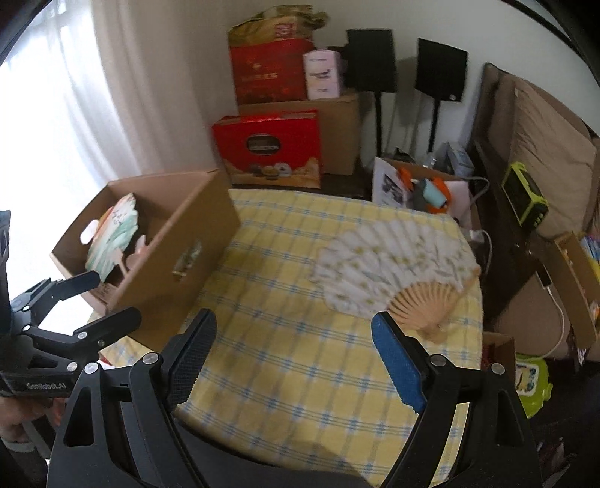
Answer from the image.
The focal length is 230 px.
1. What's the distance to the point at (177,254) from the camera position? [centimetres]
~24.8cm
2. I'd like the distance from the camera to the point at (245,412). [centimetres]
~19.5cm
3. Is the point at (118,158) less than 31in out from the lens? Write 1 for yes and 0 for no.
1
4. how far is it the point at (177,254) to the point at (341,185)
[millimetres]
~596mm
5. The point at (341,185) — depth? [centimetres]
~72.3cm
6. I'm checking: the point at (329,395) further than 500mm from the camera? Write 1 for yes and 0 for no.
0
